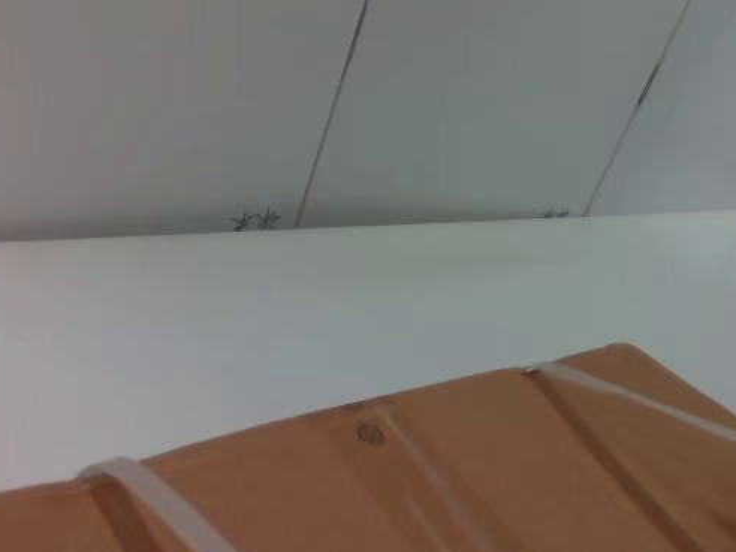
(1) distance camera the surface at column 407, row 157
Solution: 32.8 inches
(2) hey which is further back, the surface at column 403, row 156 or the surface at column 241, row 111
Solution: the surface at column 403, row 156
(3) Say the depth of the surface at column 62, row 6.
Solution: 22.9 inches
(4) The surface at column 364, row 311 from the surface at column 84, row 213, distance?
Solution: 8.7 inches
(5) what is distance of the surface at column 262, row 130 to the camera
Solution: 28.6 inches
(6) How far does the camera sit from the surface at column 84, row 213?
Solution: 26.6 inches
